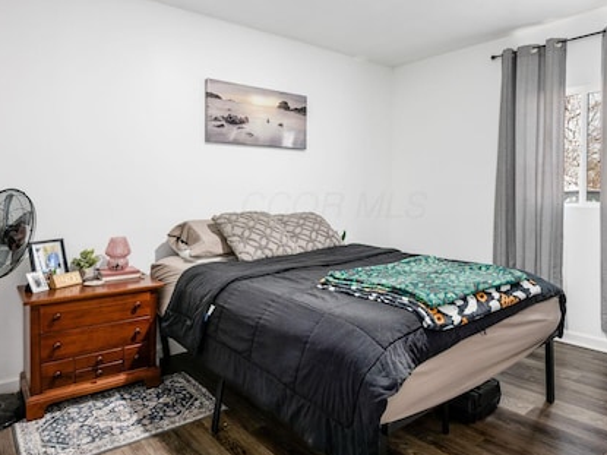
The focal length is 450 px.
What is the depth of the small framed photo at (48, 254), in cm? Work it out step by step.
Opposite edges: (28, 257), (66, 257)
True size ≈ 22.5 cm
Size in the image = 66 − 28 = 38 px
Depth = focal length × true size ÷ size in the image = 450 × 22.5 ÷ 38 = 266.4 cm
